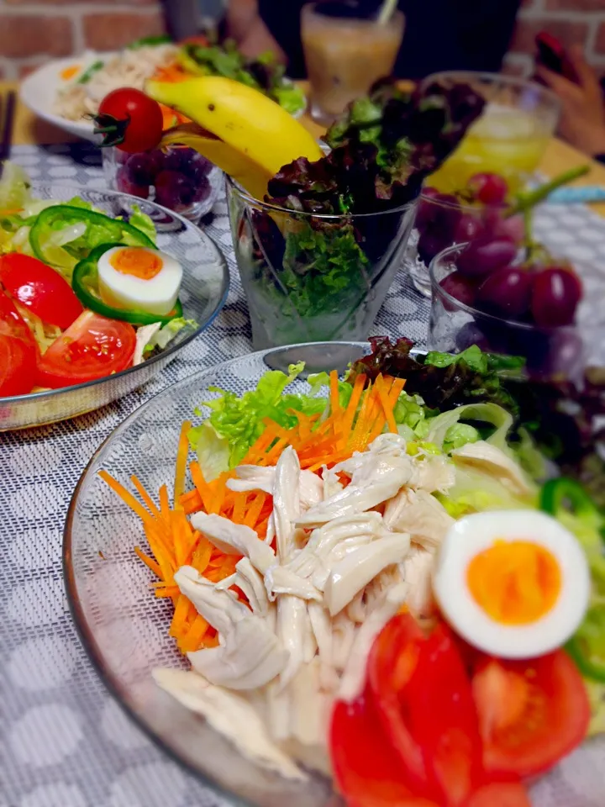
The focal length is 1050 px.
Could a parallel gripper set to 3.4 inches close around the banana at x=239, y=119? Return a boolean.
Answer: true
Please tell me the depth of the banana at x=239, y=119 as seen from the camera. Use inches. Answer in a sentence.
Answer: Judging by eye, the banana at x=239, y=119 is 20.8 inches from the camera.
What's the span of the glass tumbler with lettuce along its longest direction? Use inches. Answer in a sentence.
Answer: The physical length of the glass tumbler with lettuce comes to roughly 6.2 inches.
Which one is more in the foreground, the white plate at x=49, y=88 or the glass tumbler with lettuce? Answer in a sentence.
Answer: Between the white plate at x=49, y=88 and the glass tumbler with lettuce, the one closer to the camera is the glass tumbler with lettuce.
